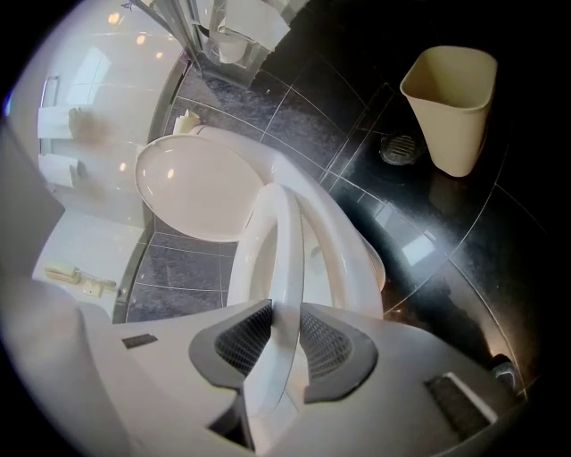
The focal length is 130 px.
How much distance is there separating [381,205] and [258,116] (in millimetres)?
619

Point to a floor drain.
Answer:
(401, 147)

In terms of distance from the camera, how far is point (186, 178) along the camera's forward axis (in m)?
0.345

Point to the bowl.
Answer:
[348, 260]

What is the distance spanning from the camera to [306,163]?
2.170 ft

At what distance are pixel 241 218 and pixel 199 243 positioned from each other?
1.593 feet

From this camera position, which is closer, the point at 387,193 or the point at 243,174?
the point at 243,174

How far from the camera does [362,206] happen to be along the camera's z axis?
53.1cm

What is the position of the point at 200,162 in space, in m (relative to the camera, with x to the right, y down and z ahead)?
(-0.247, -0.205, 0.325)

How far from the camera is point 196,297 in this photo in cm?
51.1

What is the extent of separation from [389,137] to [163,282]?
1.196 metres

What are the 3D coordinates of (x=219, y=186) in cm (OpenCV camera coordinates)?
(-20.6, -14.4, 37.7)

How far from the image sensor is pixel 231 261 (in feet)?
2.539

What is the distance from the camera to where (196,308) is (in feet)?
1.564

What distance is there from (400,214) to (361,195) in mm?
188

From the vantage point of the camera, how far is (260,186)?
0.387 m

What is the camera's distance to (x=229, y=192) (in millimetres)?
391

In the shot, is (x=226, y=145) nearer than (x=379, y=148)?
Yes

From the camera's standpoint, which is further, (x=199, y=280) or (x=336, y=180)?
(x=336, y=180)
